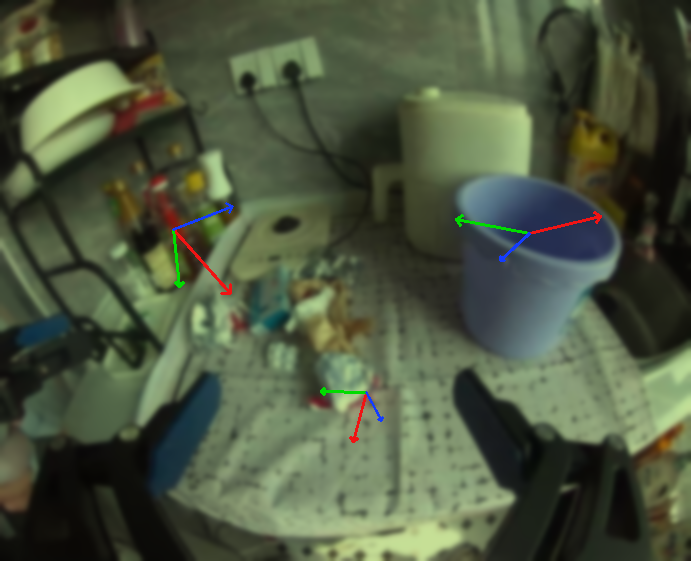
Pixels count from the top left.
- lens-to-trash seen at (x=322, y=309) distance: 370 millimeters
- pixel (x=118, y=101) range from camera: 276 millimeters
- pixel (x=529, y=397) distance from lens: 268 millimeters
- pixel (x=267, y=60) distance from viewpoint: 433 millimeters
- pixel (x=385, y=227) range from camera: 573 millimeters
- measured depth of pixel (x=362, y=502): 218 millimeters
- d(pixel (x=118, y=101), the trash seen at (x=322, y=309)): 440 millimeters
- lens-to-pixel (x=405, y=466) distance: 239 millimeters
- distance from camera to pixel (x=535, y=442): 61 millimeters
